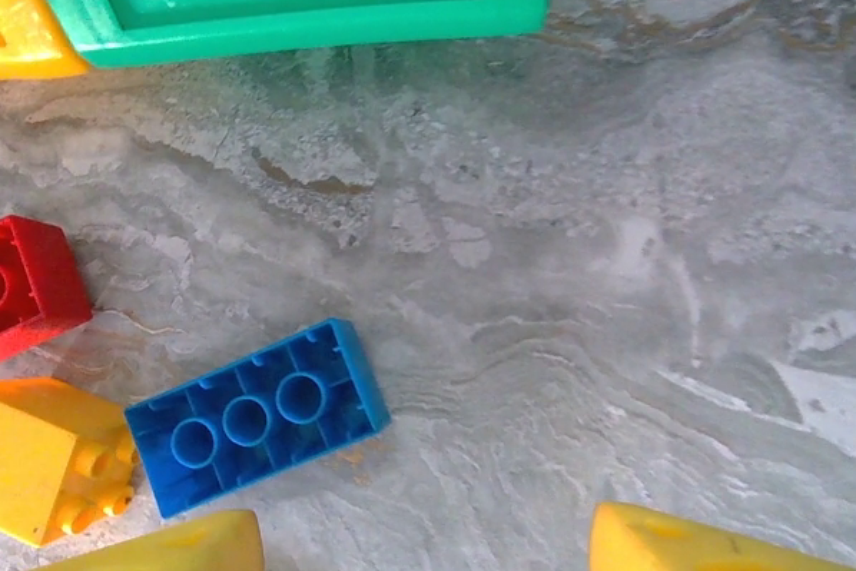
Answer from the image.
If the arm swaps the places of the upside-down blue lego at (254, 415) and the red lego at (10, 288), which way does the upside-down blue lego at (254, 415) travel in the image, right or left? Return JSON. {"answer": "left"}
Which of the red lego at (10, 288) or the yellow lego at (32, 457) survives longer if the picture is cropped upward from its bottom? Return JSON. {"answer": "the red lego"}
Sweeping your eyes right to left across the picture, which one do you see second, the upside-down blue lego at (254, 415) or the yellow lego at (32, 457)? Return JSON. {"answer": "the yellow lego"}
